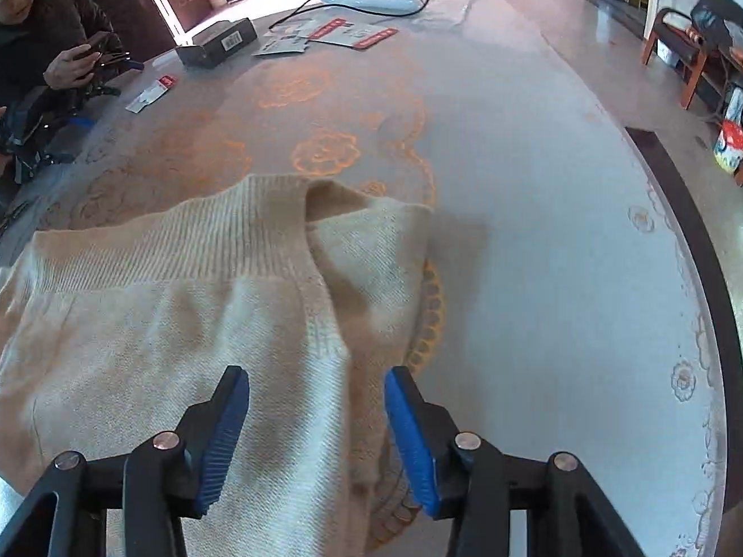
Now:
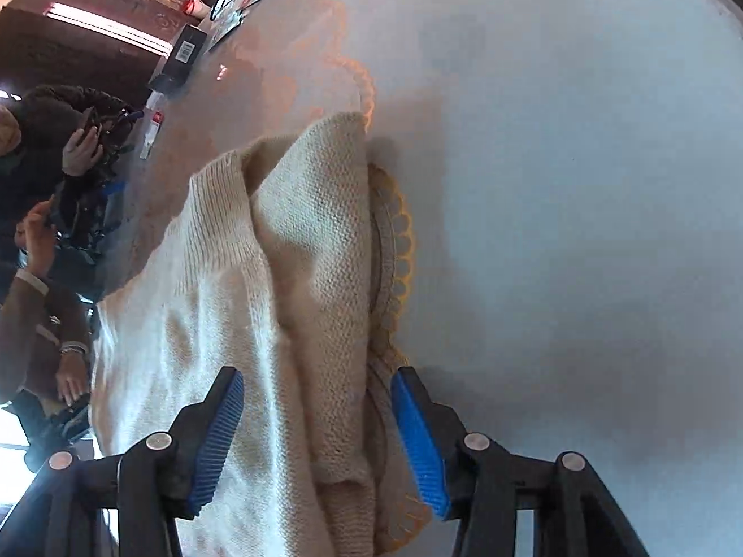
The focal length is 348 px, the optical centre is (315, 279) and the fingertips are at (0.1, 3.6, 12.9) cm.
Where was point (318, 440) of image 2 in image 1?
[356, 446]
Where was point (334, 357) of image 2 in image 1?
[382, 384]
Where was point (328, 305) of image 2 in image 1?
[386, 344]
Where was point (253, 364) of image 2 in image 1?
[302, 372]
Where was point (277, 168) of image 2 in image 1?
[349, 216]
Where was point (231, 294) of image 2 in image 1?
[282, 302]
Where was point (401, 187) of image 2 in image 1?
[439, 276]
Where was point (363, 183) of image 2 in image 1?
[423, 264]
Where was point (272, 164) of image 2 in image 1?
[340, 209]
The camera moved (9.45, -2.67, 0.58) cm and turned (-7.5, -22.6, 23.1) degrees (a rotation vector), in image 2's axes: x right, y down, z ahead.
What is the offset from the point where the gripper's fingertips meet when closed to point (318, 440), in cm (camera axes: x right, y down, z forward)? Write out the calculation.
Match in image 1: (356, 446)
Lens distortion: significant, but it mostly cancels in the depth
Corrected for the turn = (356, 446) rotated by (7.5, 22.6, -23.1) degrees = (565, 355)
Disparity in x = 565 - 318 = 247 px
Pixels from centre = 565 - 315 = 250 px
Depth = (focal length × move right - pixels from centre × move ahead) / disparity = (348 × 9.45 - 250 × 0.58) / 247 = (3288.6 - 145) / 247 = 3143.6 / 247 = 12.7 cm
Right of the camera ≈ 0.1 cm
Down from the camera ≈ 6.4 cm
Offset = (right, down, depth) - fingertips = (0.1, 6.4, 12.7) - (0.1, 3.6, 12.9) = (0.0, 2.8, -0.2) cm
Would closing now pinch that exact spot? no
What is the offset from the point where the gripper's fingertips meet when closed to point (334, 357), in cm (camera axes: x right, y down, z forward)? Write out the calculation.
Match in image 1: (382, 384)
Lens distortion: small
Corrected for the turn = (382, 384) rotated by (7.5, 22.6, -23.1) degrees = (573, 281)
Disparity in x = 573 - 334 = 239 px
Pixels from centre = 573 - 315 = 258 px
Depth = (focal length × move right - pixels from centre × move ahead) / disparity = (348 × 9.45 - 258 × 0.58) / 239 = (3288.6 - 149.64) / 239 = 3138.96 / 239 = 13.1 cm
Right of the camera = (x - centre x) × depth / focal length = (334 - 315) × 13.1 / 348 = 0.7 cm
Down from the camera = (y - centre y) × depth / focal length = (357 - 279) × 13.1 / 348 = 2.9 cm
Offset = (right, down, depth) - fingertips = (0.7, 2.9, 13.1) - (0.1, 3.6, 12.9) = (0.6, -0.7, 0.2) cm
Would closing now pinch that exact spot? yes
